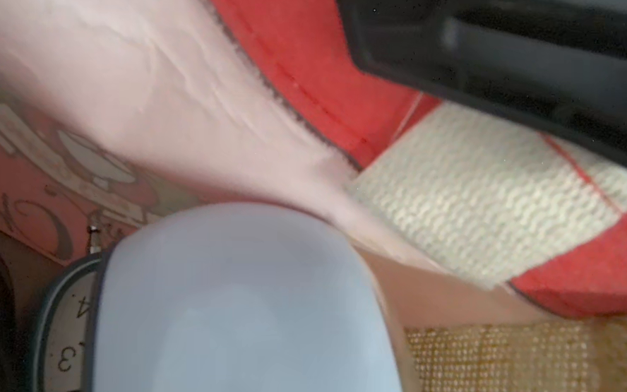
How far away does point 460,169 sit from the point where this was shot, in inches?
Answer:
3.4 in
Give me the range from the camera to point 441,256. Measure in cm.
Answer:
9.8 cm
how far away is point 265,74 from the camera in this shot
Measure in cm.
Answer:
8.7 cm
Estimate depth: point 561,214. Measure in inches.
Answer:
3.4 in
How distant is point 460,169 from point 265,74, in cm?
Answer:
3.9 cm
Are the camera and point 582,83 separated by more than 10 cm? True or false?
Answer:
False
